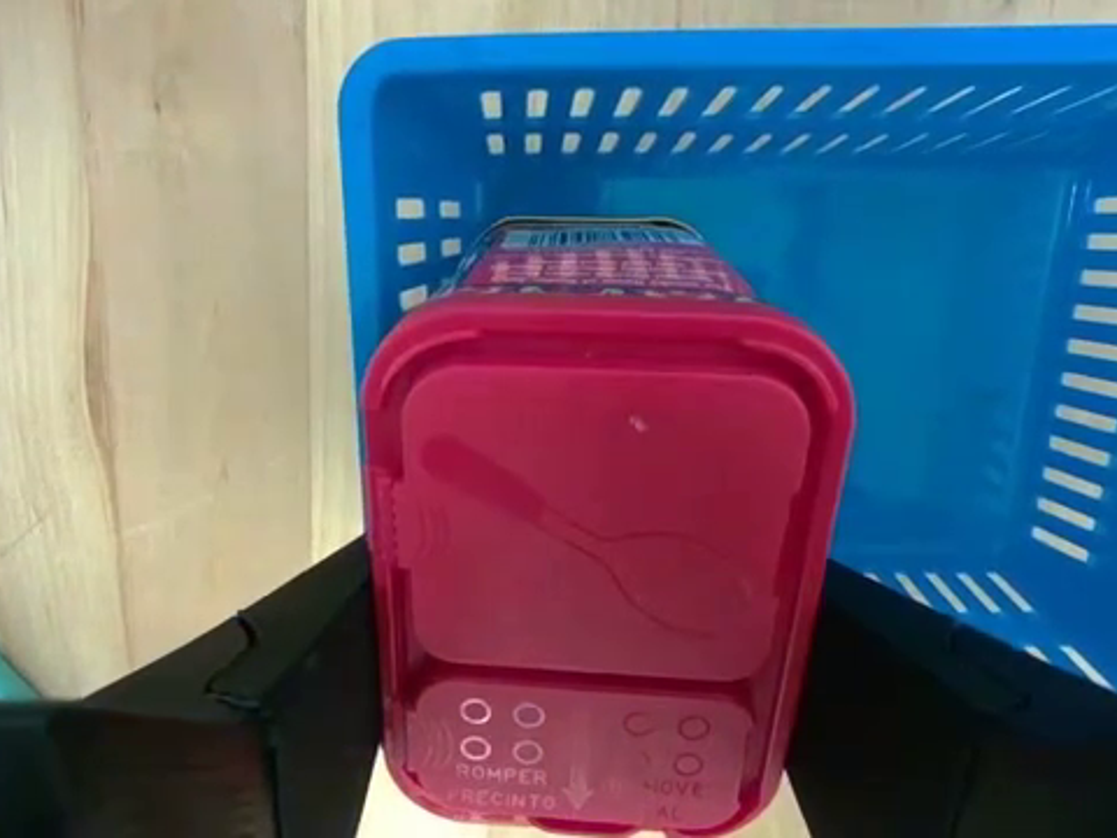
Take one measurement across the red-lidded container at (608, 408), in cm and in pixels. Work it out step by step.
Real size ≈ 4.6 cm
Edges: (368, 526), (831, 526)
Apparent size = 831 − 368 = 463 px
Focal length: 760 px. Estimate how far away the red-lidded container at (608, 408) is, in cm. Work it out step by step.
Distance from the camera = focal length × real size ÷ apparent size = 760 × 4.6 ÷ 463 = 7.6 cm
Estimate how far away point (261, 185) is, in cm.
16.0
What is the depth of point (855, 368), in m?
0.165
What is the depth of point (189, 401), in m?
0.172
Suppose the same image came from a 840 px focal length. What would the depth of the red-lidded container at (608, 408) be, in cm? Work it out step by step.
Distance from the camera = focal length × real size ÷ apparent size = 840 × 4.6 ÷ 463 = 8.3 cm
